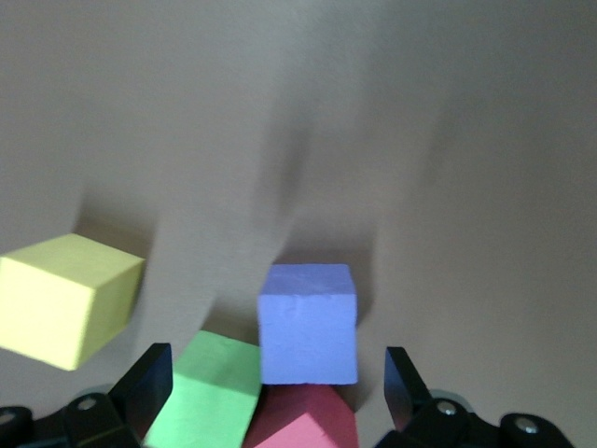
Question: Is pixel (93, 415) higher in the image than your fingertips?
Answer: No.

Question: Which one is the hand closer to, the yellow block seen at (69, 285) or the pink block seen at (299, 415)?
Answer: Closest is the pink block.

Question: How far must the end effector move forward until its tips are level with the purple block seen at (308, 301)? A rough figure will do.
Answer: That'd be 2 inches.

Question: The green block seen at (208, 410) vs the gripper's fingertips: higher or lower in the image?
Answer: The green block seen at (208, 410) is lower in the image.

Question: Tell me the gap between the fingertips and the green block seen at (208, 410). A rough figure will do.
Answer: That's about 4 inches.

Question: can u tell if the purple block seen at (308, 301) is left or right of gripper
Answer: Should be right.

